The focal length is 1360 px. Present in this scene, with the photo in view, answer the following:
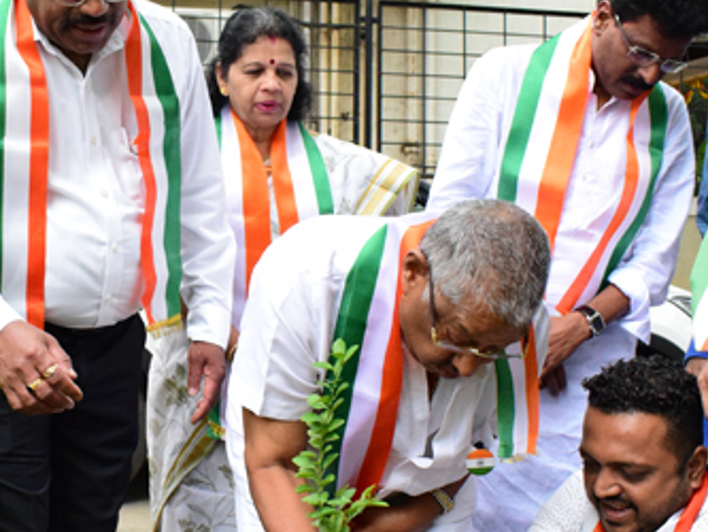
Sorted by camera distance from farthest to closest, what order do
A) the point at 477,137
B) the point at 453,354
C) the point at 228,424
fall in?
the point at 477,137 → the point at 228,424 → the point at 453,354

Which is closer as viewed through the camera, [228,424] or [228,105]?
[228,424]

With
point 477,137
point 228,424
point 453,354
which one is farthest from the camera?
point 477,137

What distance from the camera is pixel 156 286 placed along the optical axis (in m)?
2.77

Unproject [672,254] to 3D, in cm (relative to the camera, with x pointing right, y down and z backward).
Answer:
(79, -3, -344)

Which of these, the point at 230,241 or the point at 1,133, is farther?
the point at 230,241

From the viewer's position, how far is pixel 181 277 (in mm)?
2967

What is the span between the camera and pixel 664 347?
17.7 feet

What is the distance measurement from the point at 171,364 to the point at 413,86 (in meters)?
7.49

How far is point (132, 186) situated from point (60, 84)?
258 mm

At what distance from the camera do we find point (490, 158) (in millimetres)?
3383

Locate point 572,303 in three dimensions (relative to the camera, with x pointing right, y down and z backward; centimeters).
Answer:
(51, 9, -322)

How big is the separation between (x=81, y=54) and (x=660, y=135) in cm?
146

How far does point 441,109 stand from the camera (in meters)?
10.5

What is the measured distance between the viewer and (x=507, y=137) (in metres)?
3.32

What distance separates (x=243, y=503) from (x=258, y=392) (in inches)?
12.0

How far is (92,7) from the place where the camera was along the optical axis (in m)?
2.52

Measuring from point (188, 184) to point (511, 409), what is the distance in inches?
33.9

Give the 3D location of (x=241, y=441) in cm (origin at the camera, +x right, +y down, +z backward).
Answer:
(-23, 35, -272)

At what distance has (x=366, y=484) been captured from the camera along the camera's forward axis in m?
2.60

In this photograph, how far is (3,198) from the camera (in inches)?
101

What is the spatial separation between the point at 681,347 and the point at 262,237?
7.81 ft

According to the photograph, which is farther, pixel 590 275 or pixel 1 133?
pixel 590 275
